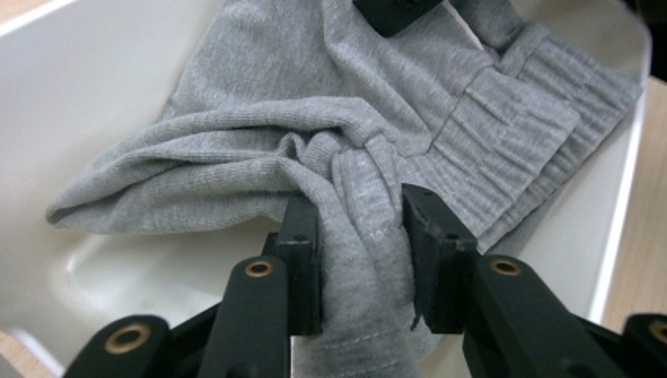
the point at column 21, row 60 z distance from camera (cm) ... 13
deeper of the point at column 401, row 159 and the point at column 312, row 122 ... point at column 401, row 159
the point at column 630, row 81 distance from lens (cm) ... 13
